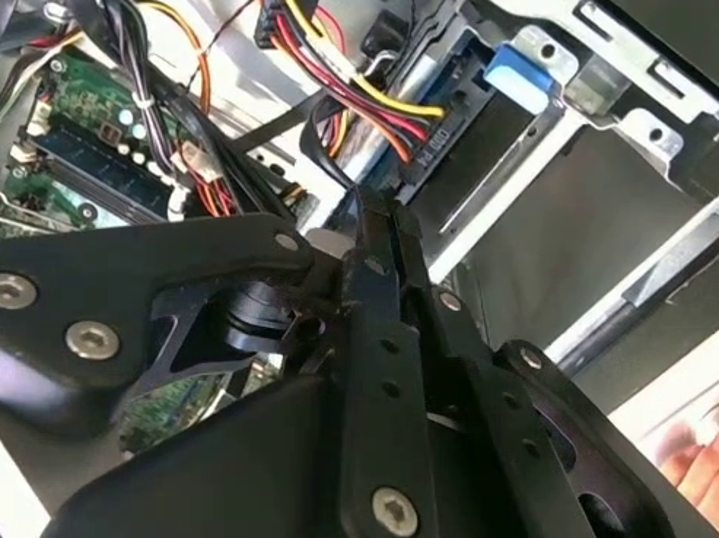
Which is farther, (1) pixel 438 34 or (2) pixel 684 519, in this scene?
(1) pixel 438 34

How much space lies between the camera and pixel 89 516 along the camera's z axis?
54mm

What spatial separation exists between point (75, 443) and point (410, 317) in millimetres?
74

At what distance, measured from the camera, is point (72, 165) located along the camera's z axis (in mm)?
291

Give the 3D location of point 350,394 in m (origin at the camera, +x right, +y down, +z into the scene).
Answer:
(-0.001, 0.016, 0.076)

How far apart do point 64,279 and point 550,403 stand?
8.5 centimetres

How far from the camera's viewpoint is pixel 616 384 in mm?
170

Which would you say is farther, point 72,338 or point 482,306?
point 482,306

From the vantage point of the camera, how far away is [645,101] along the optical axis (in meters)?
0.145

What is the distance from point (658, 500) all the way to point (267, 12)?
0.150 m

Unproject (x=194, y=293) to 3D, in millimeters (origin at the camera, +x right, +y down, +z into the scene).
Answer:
(-27, 4, 92)

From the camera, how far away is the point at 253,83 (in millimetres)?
309

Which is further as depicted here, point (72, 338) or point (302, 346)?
point (302, 346)

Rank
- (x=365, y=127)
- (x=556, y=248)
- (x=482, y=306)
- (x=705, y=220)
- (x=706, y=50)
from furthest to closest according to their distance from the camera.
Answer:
(x=482, y=306) → (x=556, y=248) → (x=365, y=127) → (x=705, y=220) → (x=706, y=50)

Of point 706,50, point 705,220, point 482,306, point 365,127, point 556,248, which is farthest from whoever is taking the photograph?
point 482,306

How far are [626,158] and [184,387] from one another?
1.020 ft

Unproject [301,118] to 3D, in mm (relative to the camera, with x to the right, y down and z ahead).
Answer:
(-28, -71, 271)

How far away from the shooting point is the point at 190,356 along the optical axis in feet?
0.331

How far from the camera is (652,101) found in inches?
5.71

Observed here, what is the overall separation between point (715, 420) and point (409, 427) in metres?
0.396

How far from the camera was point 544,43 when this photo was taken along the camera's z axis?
14.0 cm

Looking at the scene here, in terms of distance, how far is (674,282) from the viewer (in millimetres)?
155

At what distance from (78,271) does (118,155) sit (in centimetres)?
25.6
